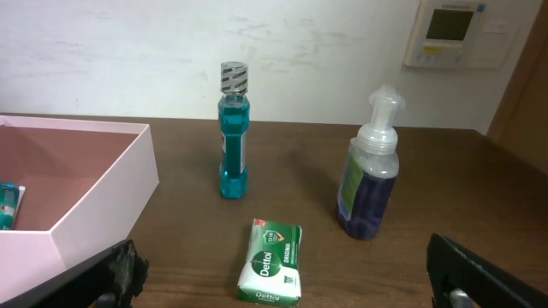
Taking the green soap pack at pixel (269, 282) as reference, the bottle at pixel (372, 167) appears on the right side in the photo.
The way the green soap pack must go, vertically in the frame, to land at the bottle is up.
